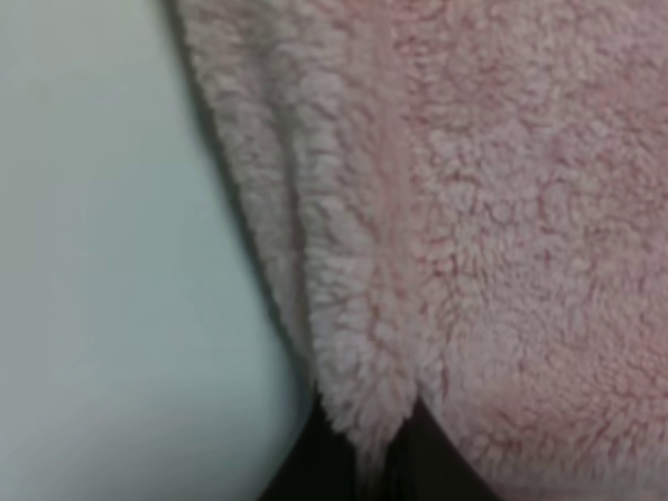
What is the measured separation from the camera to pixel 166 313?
0.12 meters

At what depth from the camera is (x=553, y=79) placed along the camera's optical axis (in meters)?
0.12

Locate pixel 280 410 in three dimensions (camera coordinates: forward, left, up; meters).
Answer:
(0.126, 0.010, -0.030)

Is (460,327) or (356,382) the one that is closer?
(356,382)

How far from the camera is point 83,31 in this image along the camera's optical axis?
0.358 feet

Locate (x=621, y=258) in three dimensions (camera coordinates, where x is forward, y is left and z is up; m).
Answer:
(0.123, -0.052, -0.001)

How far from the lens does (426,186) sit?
11.3 cm

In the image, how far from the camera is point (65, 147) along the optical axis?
0.11 meters

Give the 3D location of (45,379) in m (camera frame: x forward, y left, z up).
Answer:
(0.120, 0.050, -0.022)

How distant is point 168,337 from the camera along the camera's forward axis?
0.397 ft

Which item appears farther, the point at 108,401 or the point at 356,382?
the point at 108,401

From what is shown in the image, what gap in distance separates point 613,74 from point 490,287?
43 mm

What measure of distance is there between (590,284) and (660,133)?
29 mm

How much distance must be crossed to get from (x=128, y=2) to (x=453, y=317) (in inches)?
2.88

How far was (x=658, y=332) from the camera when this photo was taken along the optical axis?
126 mm

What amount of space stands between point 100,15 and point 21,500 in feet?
0.28

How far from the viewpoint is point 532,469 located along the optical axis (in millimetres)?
123

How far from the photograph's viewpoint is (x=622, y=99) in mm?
120

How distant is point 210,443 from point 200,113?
5.9 cm

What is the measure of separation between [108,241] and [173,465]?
43 mm

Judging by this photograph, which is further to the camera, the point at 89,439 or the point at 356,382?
the point at 89,439
